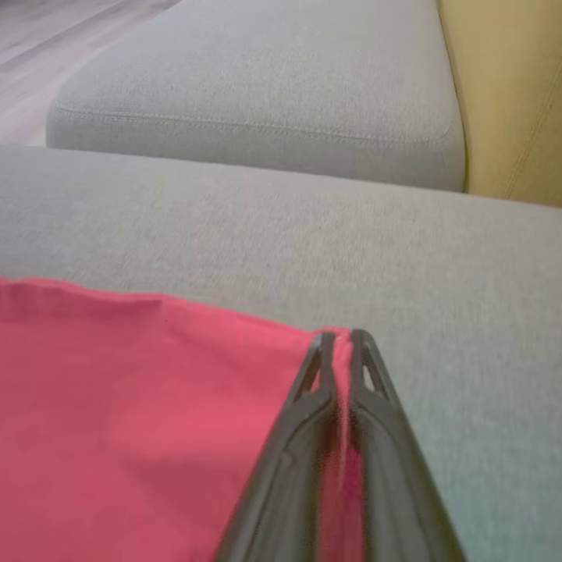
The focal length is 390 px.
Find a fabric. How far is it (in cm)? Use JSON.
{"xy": [282, 84], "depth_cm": 47.5}
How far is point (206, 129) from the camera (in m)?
0.46
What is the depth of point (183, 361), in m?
0.17
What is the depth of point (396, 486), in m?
0.06
